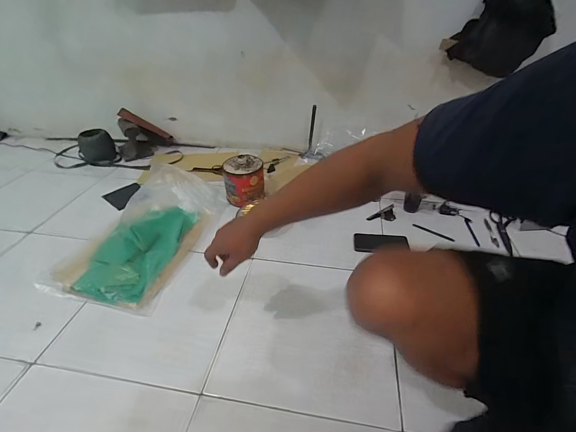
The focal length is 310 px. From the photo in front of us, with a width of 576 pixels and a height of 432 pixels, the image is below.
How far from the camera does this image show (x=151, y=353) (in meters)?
0.71

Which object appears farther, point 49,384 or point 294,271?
point 294,271

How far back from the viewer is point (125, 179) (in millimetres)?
1373

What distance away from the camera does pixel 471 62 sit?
1.26 m

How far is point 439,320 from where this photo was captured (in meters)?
0.33

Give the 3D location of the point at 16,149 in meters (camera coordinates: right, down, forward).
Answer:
(-1.439, -0.354, 1.622)

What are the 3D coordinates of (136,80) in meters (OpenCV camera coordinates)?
(-0.748, -0.668, 1.509)

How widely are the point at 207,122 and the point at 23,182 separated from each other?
846 millimetres

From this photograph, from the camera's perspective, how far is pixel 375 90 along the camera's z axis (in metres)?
1.32

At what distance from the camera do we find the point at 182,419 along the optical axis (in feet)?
1.93

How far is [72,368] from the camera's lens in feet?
2.24

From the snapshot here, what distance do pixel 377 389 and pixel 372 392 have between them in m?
0.01

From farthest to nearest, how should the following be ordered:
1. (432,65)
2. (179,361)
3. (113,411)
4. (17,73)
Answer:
1. (17,73)
2. (432,65)
3. (179,361)
4. (113,411)

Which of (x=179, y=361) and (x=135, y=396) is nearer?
(x=135, y=396)

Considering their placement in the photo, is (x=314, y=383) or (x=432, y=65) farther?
(x=432, y=65)

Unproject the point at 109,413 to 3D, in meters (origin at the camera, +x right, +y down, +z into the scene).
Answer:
(-0.349, 0.386, 0.599)

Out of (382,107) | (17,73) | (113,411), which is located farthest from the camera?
(17,73)

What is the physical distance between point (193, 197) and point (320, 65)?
74.1 centimetres

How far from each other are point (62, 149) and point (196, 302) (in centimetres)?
128.8

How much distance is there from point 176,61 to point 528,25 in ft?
4.75

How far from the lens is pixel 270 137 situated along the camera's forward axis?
1.63 metres

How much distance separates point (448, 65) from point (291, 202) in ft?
3.91

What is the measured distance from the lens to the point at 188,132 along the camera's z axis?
1.65 metres
